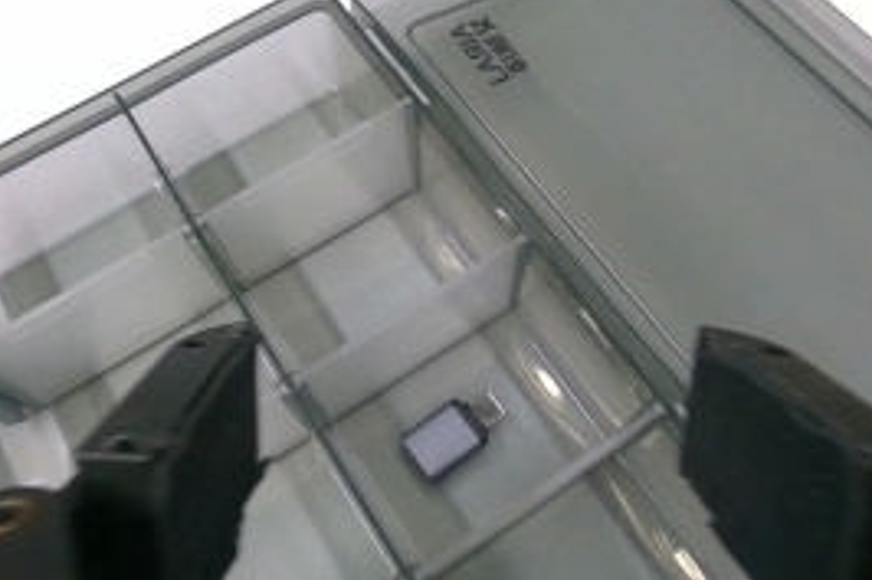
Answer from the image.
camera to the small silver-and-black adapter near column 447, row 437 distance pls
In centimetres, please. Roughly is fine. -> 18
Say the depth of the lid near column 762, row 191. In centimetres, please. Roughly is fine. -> 21
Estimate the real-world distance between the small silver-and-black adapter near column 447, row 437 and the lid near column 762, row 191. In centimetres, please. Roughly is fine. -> 12
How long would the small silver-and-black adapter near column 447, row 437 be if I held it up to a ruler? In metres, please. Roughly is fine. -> 0.03
